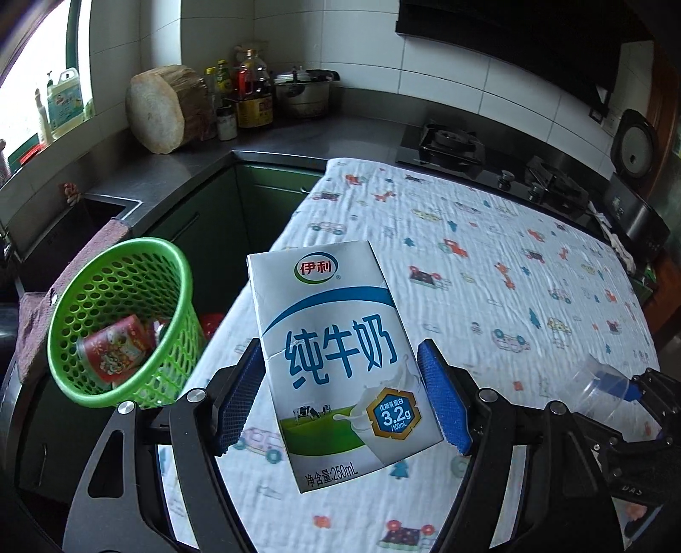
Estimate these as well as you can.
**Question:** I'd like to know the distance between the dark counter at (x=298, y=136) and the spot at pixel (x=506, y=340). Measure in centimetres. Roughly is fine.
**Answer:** 73 cm

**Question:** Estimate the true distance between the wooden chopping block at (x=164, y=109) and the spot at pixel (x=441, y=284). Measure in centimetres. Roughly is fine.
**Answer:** 81 cm

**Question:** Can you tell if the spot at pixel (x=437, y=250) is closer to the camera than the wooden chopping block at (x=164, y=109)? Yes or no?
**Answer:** yes

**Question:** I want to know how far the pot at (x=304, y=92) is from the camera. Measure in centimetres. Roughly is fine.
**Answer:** 73 cm

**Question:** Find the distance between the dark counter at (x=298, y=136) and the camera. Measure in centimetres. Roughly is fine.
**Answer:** 70 cm

